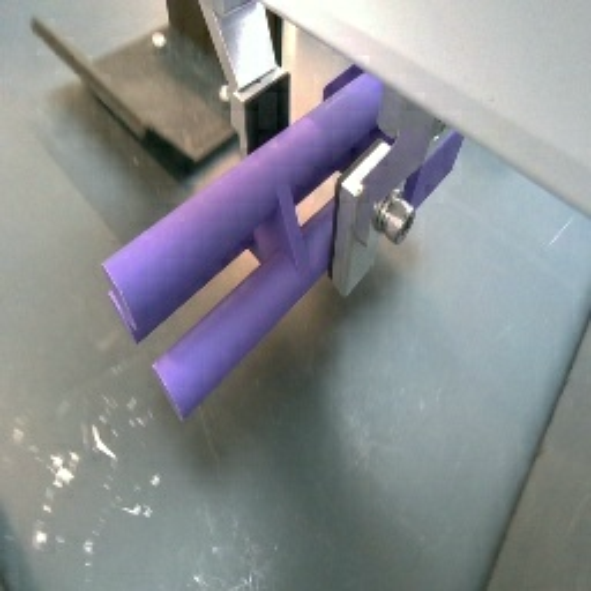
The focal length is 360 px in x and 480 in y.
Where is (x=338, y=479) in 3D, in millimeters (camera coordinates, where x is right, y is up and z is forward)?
(20, -55, 143)

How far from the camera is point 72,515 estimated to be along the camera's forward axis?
0.131 meters

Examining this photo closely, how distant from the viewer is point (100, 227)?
0.197 metres

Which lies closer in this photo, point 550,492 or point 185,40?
point 550,492

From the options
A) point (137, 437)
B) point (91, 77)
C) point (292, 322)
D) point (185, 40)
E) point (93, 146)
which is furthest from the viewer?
point (185, 40)

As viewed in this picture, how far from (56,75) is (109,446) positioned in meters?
0.228

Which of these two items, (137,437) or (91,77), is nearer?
(137,437)

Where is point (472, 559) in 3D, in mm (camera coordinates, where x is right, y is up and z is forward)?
(68, -73, 132)

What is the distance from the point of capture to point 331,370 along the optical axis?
0.165 meters

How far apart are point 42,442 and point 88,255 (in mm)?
75

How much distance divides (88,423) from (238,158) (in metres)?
0.143

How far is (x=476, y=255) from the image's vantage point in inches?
7.98

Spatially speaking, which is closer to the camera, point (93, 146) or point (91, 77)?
point (91, 77)

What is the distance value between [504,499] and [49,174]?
0.266m

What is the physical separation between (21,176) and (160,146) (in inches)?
3.17

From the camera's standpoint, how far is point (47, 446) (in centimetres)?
14.2

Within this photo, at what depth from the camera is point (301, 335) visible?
0.172 meters

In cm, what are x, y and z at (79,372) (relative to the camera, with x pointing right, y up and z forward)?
(-9.2, -2.6, 15.7)

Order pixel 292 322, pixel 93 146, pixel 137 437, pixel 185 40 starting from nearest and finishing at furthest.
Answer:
pixel 137 437 → pixel 292 322 → pixel 93 146 → pixel 185 40

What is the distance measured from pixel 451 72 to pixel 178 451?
0.437ft

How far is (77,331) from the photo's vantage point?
167mm

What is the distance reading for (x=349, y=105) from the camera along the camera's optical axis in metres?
0.143

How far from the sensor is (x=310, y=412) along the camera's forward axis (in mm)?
155
